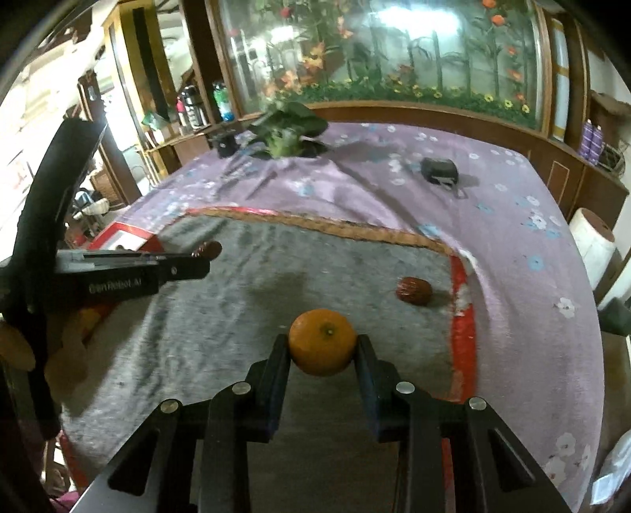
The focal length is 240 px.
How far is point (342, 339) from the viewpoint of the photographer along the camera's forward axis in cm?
10.5

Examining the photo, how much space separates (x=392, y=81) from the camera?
0.88m

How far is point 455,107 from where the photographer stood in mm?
816

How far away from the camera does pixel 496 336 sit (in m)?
0.14

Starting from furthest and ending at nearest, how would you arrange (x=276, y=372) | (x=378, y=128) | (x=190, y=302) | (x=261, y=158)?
(x=378, y=128), (x=261, y=158), (x=190, y=302), (x=276, y=372)

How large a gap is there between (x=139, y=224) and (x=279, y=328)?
41.2 cm

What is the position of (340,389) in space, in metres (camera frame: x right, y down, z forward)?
(0.014, 0.067, 0.138)

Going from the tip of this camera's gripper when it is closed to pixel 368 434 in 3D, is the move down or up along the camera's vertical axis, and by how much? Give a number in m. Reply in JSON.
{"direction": "down", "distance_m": 0.051}

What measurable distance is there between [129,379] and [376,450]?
0.671ft

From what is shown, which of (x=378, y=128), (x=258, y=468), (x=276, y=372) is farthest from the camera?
(x=378, y=128)

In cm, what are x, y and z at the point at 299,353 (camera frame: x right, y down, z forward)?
(-0.8, 3.2, 10.4)

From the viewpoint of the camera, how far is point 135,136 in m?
1.48

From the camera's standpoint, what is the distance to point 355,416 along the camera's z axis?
4.92 inches

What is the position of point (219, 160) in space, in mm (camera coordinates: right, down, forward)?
(-250, -304, 529)

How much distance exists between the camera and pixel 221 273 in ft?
0.74

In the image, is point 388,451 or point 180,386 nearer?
point 388,451

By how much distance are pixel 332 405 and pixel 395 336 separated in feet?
0.20

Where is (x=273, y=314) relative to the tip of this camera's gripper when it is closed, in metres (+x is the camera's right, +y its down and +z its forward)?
(-0.036, -0.010, 0.055)

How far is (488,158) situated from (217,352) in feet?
1.72

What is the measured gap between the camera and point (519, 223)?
211mm

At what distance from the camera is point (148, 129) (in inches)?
54.75

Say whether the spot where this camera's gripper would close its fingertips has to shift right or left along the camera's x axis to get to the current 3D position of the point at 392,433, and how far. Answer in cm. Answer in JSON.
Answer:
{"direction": "right", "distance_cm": 2.3}

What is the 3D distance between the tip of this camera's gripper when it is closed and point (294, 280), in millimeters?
87

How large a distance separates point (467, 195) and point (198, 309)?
13.38 inches

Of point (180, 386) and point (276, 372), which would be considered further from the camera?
point (180, 386)

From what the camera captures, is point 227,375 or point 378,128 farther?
point 378,128

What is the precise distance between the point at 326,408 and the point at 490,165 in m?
0.45
